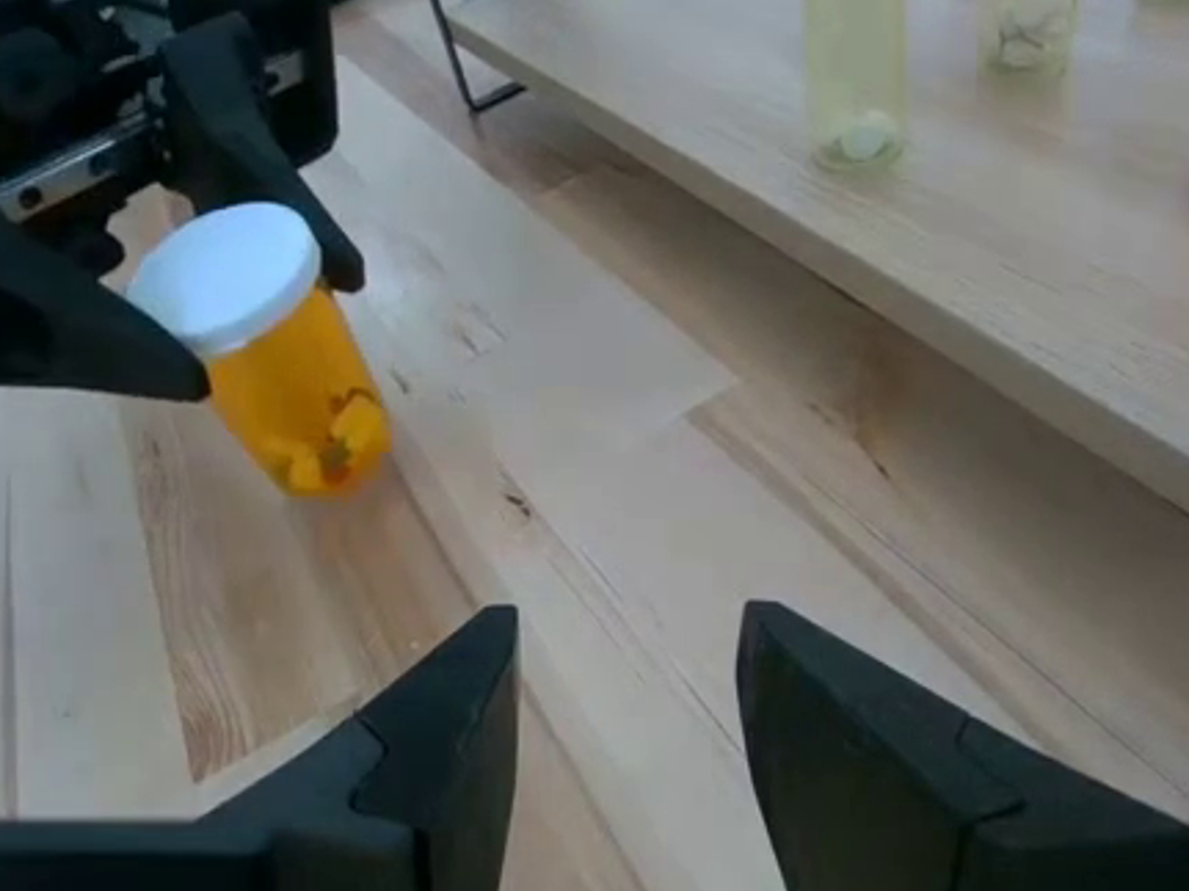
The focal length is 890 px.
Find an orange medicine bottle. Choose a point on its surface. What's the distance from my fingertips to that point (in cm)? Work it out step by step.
Where the fingertips would meet: at (627, 641), depth ≈ 10.9 cm
Orange medicine bottle: at (224, 282), depth ≈ 19.8 cm
Ahead = object depth - fingertip depth = 19.8 - 10.9 = 8.9 cm
Right of the fingertips ≈ -8.1 cm
Down from the fingertips ≈ -6.5 cm
Total distance = √(ahead² + right² + down²) = √(8.9² + (-8.1)² + (-6.5)²) = 13.7 cm
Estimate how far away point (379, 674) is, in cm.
21.8
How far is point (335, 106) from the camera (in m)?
0.286
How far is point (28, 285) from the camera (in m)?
0.190
